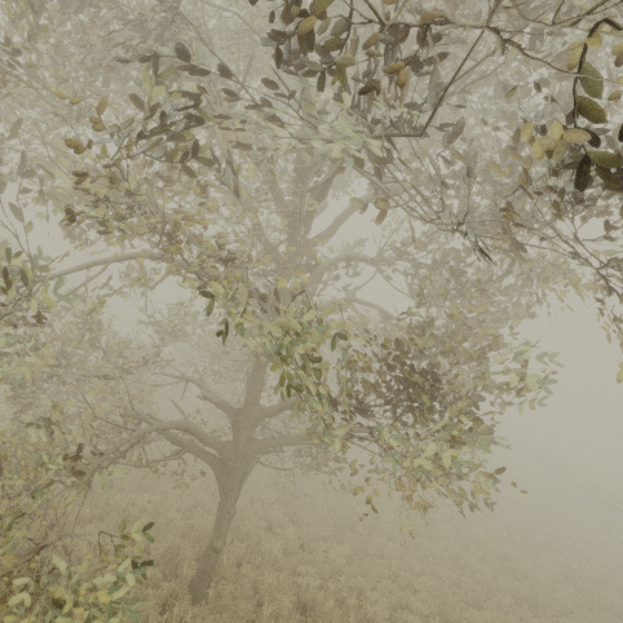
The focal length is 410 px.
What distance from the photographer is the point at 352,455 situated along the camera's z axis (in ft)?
67.7

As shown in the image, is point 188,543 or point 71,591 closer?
point 71,591

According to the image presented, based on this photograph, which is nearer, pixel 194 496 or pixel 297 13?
pixel 297 13

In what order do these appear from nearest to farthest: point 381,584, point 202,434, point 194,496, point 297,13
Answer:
point 297,13
point 202,434
point 381,584
point 194,496

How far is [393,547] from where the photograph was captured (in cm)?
1259

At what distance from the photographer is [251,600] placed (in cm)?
883

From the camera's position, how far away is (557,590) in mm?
13172

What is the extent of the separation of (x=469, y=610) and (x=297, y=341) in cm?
1103

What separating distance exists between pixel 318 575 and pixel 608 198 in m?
10.1

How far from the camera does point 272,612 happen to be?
868 cm

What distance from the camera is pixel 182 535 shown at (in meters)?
10.6

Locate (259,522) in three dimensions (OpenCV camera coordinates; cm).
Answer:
(-150, 599, 1149)

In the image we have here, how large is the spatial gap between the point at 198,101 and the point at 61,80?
3.04m

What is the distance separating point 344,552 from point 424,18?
12.6 meters

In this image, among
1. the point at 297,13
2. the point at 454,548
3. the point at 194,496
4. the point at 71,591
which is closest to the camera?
the point at 297,13

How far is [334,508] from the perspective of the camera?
559 inches

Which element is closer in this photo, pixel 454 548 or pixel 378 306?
pixel 378 306

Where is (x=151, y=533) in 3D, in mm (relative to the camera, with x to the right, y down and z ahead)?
(-3852, 5340, 9675)

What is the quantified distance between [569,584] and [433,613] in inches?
246

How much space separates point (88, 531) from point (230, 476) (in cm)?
396

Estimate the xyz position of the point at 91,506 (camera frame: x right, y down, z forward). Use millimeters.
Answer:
(-5758, 5082, 10461)
